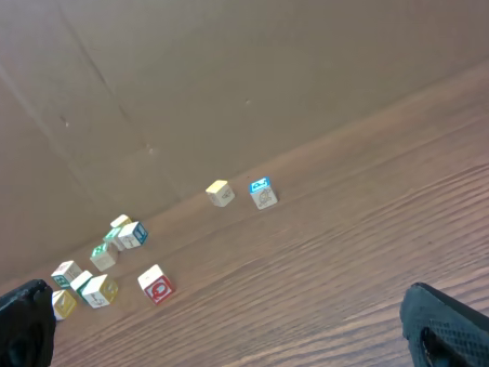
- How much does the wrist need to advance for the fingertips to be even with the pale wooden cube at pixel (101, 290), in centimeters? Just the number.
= 28.5
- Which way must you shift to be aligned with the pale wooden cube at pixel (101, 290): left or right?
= left
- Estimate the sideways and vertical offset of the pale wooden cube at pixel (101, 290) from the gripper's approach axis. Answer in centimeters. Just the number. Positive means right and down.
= [-18.2, 26.9]
